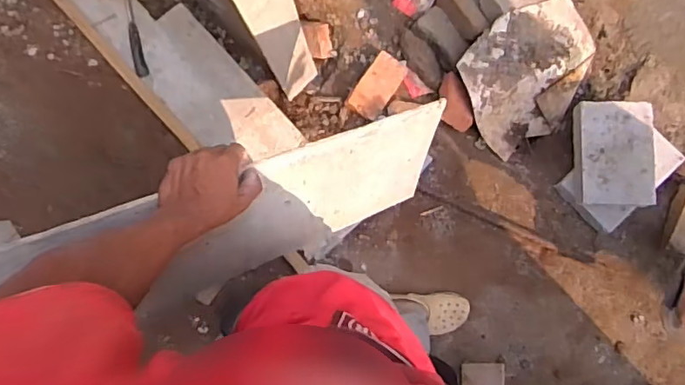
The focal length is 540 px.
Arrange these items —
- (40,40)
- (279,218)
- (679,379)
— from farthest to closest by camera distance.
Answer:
(40,40)
(679,379)
(279,218)

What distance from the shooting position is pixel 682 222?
1.371 meters

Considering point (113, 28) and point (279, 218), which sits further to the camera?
point (113, 28)

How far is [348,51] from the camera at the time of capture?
158.1cm

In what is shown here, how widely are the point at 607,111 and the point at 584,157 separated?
13.5cm

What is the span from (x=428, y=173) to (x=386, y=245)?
241mm

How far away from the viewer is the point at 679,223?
4.519 ft

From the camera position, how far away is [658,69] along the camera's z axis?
1.485 meters

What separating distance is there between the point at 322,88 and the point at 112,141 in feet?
1.890

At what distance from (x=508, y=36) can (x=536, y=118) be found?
0.251 m

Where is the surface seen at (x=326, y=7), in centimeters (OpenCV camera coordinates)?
(-3.8, -53.3, 157.7)

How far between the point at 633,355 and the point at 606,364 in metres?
0.073

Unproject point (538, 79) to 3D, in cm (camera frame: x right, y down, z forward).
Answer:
(55.1, -31.7, 145.8)

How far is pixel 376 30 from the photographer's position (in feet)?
5.155

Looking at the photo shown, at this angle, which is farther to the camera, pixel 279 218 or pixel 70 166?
pixel 70 166

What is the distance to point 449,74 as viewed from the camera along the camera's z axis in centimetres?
151.7

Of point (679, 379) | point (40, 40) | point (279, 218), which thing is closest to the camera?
point (279, 218)

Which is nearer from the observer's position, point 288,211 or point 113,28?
point 288,211

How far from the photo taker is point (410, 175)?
94.6 cm

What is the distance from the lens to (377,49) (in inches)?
61.53

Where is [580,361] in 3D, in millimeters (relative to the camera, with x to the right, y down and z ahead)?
(640, 454, 1364)

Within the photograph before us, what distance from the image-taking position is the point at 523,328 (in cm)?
137.6

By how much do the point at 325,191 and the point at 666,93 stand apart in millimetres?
1198
